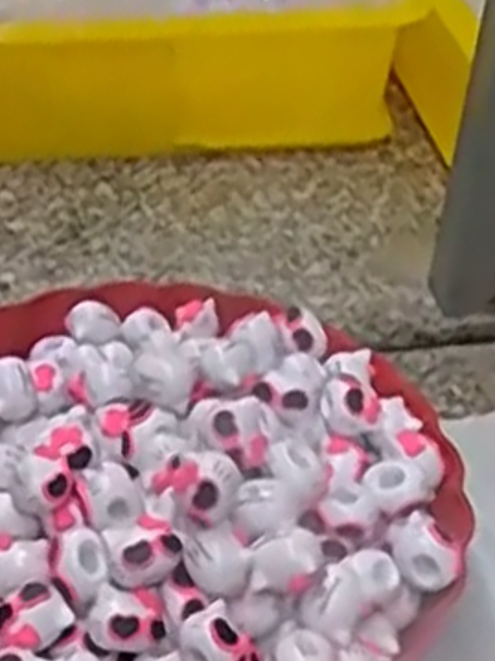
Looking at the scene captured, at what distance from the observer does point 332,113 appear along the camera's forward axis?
2.461 feet

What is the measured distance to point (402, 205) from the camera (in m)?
0.719

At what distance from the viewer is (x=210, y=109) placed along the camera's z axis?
28.63 inches

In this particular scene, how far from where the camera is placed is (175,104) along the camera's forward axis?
720mm

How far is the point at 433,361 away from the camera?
622 millimetres

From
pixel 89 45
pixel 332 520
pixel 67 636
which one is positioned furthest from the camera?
pixel 89 45

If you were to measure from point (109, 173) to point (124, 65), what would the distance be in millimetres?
68

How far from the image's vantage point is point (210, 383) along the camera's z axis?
1.593 feet

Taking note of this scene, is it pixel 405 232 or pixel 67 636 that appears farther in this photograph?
pixel 405 232

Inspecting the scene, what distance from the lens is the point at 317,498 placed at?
0.459 metres

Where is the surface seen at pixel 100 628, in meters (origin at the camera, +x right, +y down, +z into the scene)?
(-0.050, 0.102, 0.412)

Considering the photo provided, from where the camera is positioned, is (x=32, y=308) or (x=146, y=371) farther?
(x=32, y=308)

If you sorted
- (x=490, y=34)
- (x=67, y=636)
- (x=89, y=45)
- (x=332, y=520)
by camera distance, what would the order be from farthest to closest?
(x=89, y=45) > (x=490, y=34) > (x=332, y=520) > (x=67, y=636)

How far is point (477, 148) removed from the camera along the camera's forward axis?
0.598 meters

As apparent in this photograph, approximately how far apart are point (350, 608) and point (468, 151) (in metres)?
0.264

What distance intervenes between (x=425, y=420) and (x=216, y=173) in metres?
0.271

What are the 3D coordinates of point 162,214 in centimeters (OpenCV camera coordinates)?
(-4.8, -6.6, 69.7)

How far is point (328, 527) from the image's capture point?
1.513 ft

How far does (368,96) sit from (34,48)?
0.208 m

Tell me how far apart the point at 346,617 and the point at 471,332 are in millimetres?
254

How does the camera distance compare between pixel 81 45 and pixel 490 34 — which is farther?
pixel 81 45

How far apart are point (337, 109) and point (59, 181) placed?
17.4 cm

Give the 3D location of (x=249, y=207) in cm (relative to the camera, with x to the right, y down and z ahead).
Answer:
(0.1, -7.1, 71.0)
